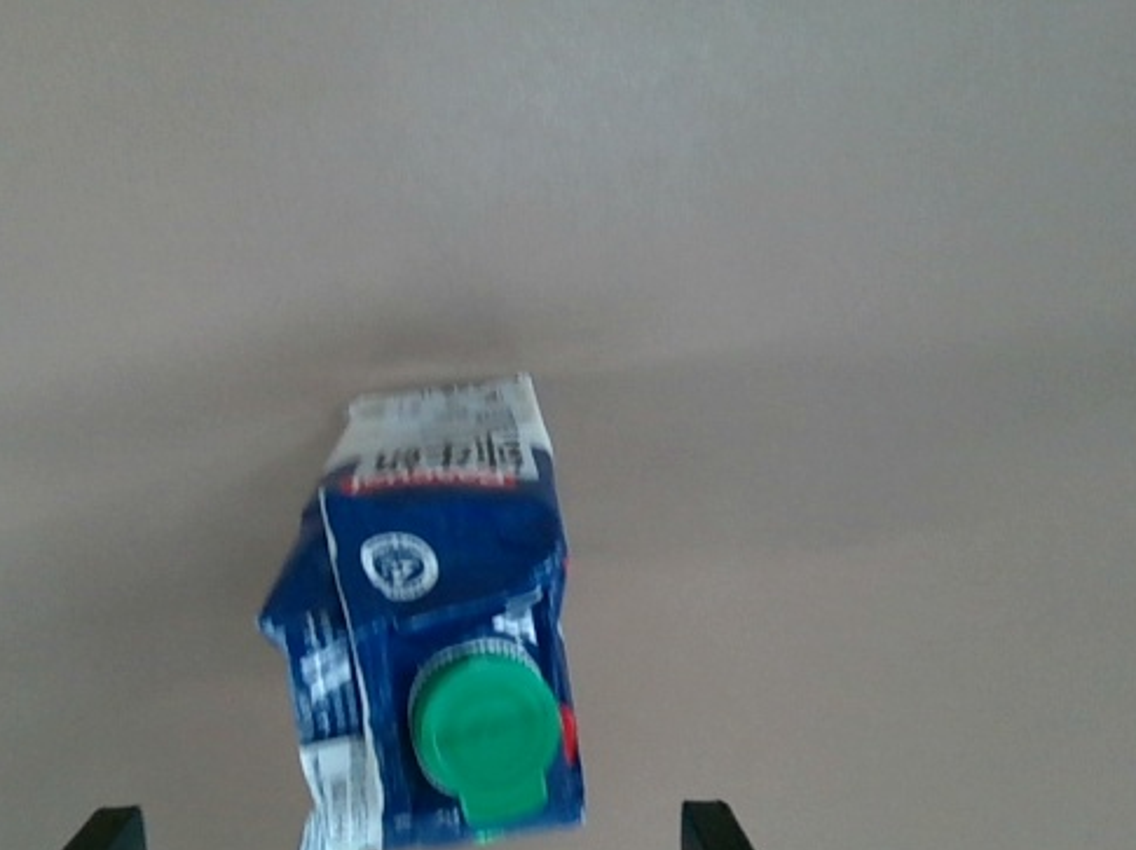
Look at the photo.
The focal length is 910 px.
Question: What's the green round cap @ (x=486, y=720)'s width?
(a) 1.6cm (b) 3.2cm
Answer: (b)

Question: depth of the green round cap @ (x=486, y=720)
(a) 6.8cm (b) 19.4cm (c) 9.6cm (d) 13.7cm
Answer: (b)

